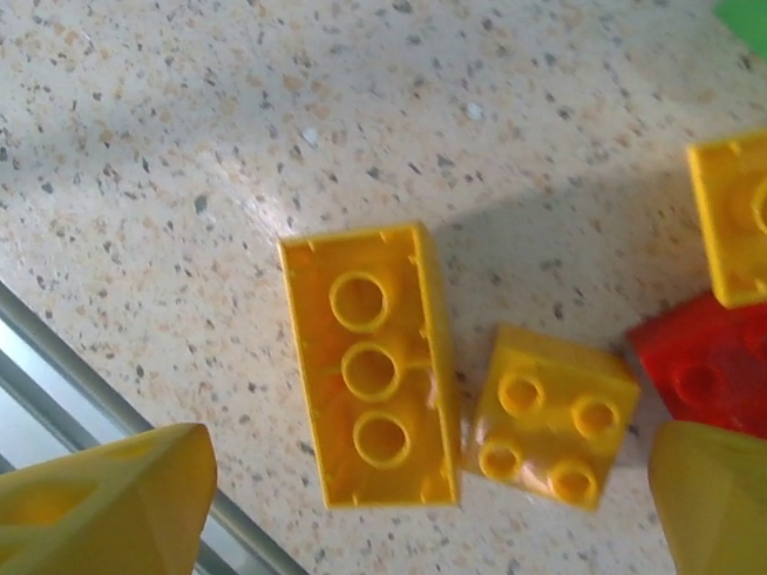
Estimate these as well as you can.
Q1. If the red brick @ (744, 376) and the long yellow brick @ (374, 365) traded places, would the long yellow brick @ (374, 365) then be on the left or right of the red brick @ (744, 376) in the photo?
Options: left | right
A1. right

Q2. With x increasing rightward in the image, would sorting the list [the small yellow brick @ (551, 417), the long yellow brick @ (374, 365)] by ascending x leave it unchanged?
Options: yes | no
A2. no

